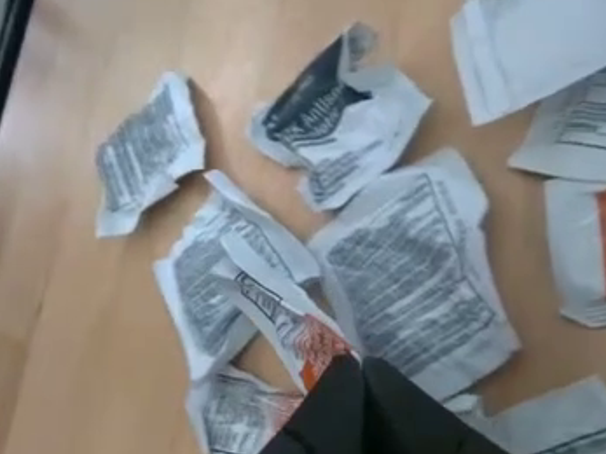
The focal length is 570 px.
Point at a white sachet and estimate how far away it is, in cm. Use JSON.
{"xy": [399, 248], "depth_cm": 13.0}
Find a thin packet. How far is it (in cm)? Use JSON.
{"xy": [154, 151], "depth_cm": 19.4}
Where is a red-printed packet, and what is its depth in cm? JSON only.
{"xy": [271, 299], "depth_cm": 15.0}
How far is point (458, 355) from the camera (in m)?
0.12
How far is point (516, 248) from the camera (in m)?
0.12
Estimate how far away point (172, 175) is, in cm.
18.4
